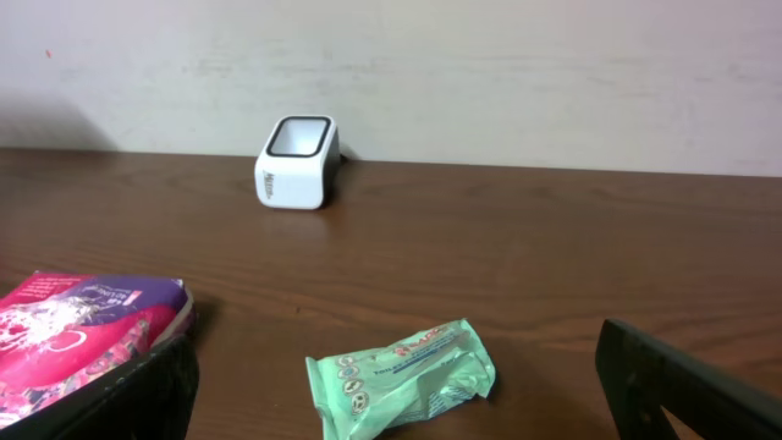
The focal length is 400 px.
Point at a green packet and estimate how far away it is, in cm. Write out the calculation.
Position in the image: (386, 386)
Edge pixels: (314, 404), (490, 361)
Apparent span = √((490 - 314)² + (404 - 361)²) = 181 px
Physical span ≈ 11.6 cm
Depth = focal length · physical span / apparent span = 400 · 11.6 / 181 = 25.6 cm
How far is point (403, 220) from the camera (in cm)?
47.1
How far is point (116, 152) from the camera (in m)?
0.709
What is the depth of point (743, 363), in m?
0.282
